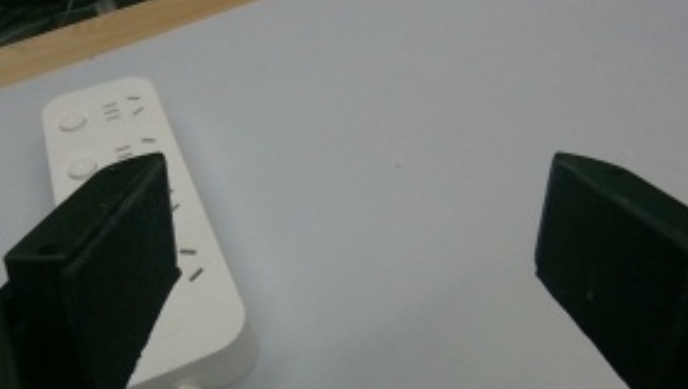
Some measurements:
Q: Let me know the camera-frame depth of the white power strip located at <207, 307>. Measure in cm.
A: It's about 21.7cm away.
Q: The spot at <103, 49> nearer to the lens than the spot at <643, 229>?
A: No
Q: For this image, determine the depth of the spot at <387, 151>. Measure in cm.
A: I'd estimate 33.1cm.
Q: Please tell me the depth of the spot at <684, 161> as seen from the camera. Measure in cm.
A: 32.0cm or so.
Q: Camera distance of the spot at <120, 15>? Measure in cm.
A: Looks like 48.4cm.
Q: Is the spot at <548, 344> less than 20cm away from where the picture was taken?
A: No
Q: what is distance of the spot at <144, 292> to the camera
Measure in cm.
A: It's 9.0cm away.
